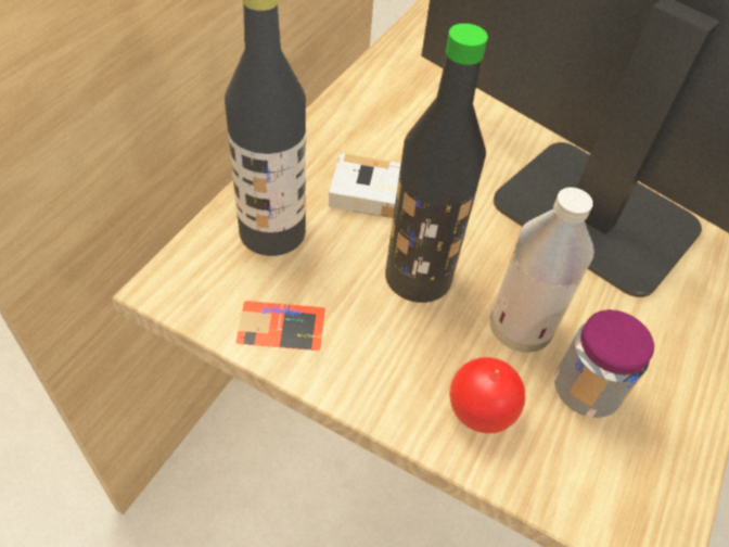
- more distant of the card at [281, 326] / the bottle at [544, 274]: the card
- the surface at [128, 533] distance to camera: 1461 millimeters
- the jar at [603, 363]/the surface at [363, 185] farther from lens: the surface at [363, 185]
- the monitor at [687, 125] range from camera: 696 millimeters
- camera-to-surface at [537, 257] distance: 616 millimeters
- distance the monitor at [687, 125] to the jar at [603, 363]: 273 millimeters
